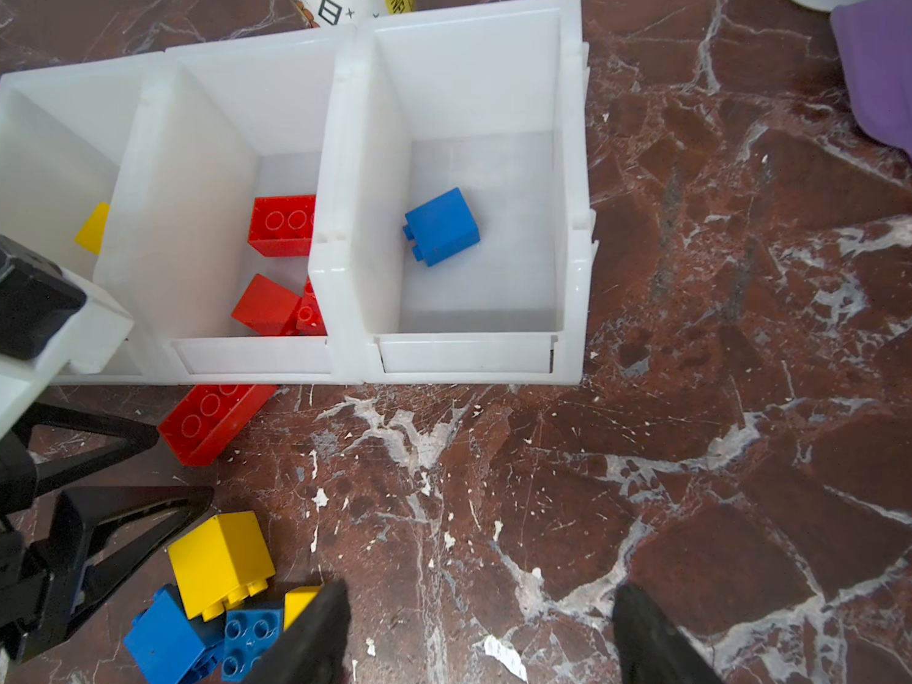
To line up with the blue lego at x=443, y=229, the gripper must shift left.
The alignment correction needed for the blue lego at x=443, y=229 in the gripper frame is 2.4 centimeters to the left and 4.3 centimeters up.
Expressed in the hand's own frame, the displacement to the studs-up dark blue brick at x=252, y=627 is 12.0 centimeters to the left, 12.5 centimeters down and 7.4 centimeters forward.
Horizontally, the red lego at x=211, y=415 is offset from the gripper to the left.
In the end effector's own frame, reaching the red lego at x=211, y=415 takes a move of 16.3 centimeters to the left, 4.9 centimeters down and 14.7 centimeters forward.
